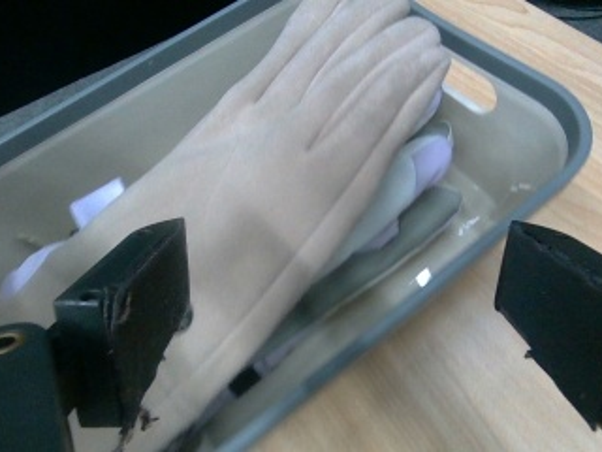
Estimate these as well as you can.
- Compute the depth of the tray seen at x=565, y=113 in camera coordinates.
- The tray seen at x=565, y=113 sits 17.4 centimeters from the camera.
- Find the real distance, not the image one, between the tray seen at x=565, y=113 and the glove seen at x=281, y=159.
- The actual distance between the tray seen at x=565, y=113 and the glove seen at x=281, y=159 is close to 12.5 centimeters.
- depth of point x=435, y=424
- The estimated depth of point x=435, y=424 from the camera is 20.2 centimeters.
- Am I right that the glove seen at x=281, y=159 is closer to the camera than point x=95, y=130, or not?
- Yes
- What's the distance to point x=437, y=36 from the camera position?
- The distance from the camera to point x=437, y=36 is 16.9 centimeters.
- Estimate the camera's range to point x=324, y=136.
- Point x=324, y=136 appears at a camera distance of 15.3 centimeters.
